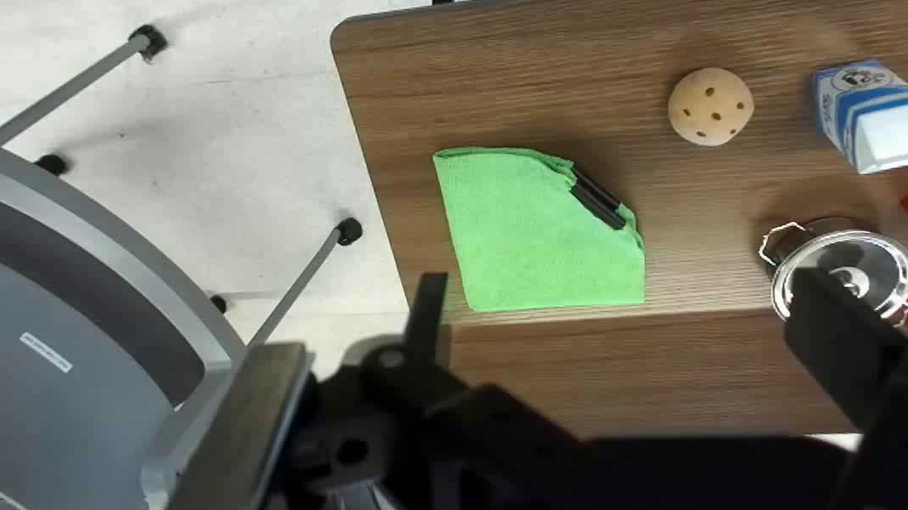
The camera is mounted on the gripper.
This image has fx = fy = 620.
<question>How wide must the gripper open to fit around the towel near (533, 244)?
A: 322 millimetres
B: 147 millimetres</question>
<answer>B</answer>
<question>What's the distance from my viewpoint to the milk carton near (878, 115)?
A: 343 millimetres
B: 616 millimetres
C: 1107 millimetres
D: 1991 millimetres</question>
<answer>A</answer>
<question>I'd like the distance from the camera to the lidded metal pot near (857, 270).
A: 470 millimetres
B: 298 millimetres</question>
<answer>A</answer>
